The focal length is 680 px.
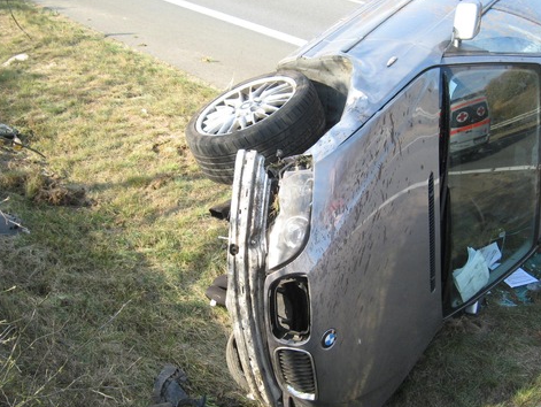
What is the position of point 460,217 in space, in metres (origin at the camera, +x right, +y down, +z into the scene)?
(1.02, 0.08, 3.64)

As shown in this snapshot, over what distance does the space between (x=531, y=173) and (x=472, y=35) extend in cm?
102

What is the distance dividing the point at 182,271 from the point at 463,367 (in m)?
1.93

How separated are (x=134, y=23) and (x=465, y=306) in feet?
27.5

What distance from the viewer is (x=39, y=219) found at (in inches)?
200

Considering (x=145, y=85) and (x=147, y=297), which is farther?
(x=145, y=85)

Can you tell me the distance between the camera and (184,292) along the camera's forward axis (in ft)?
14.5

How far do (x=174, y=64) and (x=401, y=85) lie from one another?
584cm

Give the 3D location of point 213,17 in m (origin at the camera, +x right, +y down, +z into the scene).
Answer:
(-0.95, -3.08, 11.36)

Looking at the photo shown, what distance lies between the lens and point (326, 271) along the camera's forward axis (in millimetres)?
2950

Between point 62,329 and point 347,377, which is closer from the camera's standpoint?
point 347,377

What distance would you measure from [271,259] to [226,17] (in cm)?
909

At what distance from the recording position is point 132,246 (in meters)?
4.90

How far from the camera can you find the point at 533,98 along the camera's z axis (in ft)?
13.1

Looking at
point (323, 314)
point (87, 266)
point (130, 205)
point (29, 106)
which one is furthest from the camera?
point (29, 106)

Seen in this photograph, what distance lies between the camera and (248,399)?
3642 millimetres

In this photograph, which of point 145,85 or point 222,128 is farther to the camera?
point 145,85

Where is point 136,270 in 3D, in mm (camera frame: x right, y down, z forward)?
(-908, 455, 4621)

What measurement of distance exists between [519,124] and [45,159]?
13.4 feet

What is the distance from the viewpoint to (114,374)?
3.63m

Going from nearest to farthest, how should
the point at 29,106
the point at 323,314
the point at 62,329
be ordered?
1. the point at 323,314
2. the point at 62,329
3. the point at 29,106

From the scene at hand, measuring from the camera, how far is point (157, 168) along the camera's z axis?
6.00 metres

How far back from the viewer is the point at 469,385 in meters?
3.75
